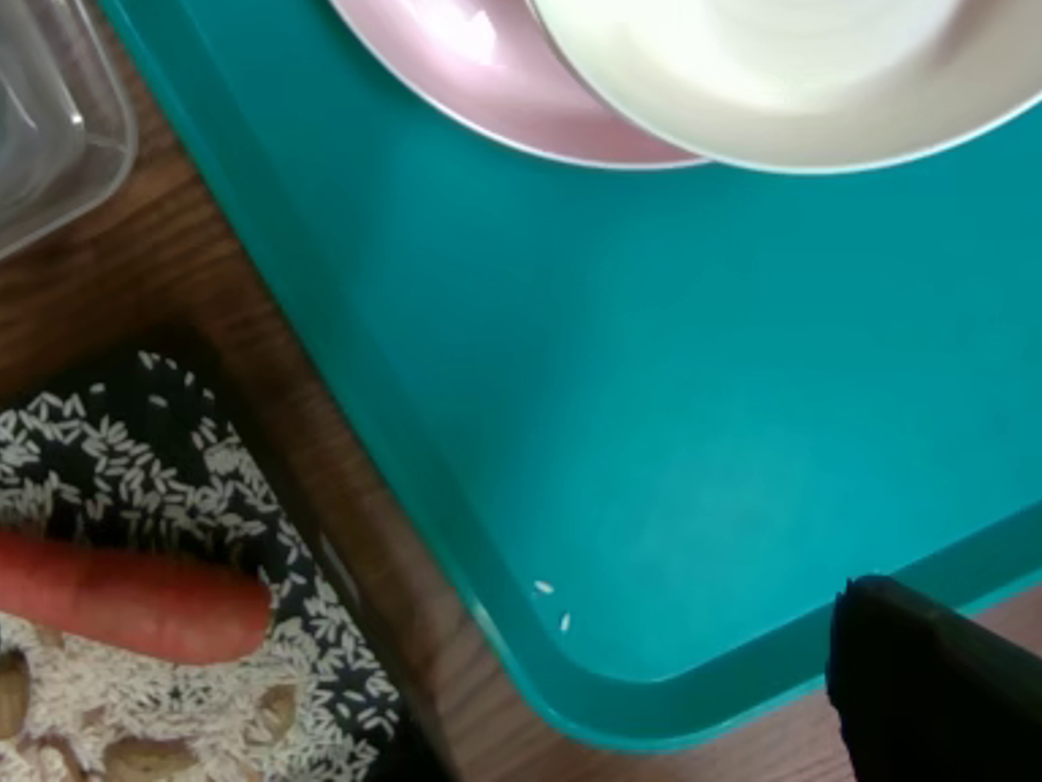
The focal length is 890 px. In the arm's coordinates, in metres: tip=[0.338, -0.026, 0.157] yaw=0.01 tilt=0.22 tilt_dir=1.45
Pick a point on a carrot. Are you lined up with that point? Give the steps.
Carrot: at (180, 609)
Where the gripper would land: (396, 280)
Offset right in the image ≈ -0.060 m
Offset up in the image ≈ -0.088 m
Image right, in the arm's axes = (cos(yaw), sin(yaw)) = (cos(0.01), sin(0.01)) = (1.000, 0.010)
Image up, in the arm's axes = (-sin(yaw), cos(yaw)) = (-0.010, 1.000)
Move = offset right · image right + offset up · image up = -0.060 · (1.000, 0.010) + (-0.088) · (-0.010, 1.000) = (-0.059, -0.089) m
New position = tip + move = (0.338, -0.026) + (-0.059, -0.089) = (0.279, -0.115) m
Distance to move = √((-0.059)² + (-0.089)²) = 0.107 m
Lined up (within 0.02 m)? 0.107 ≥ 0.02, so no
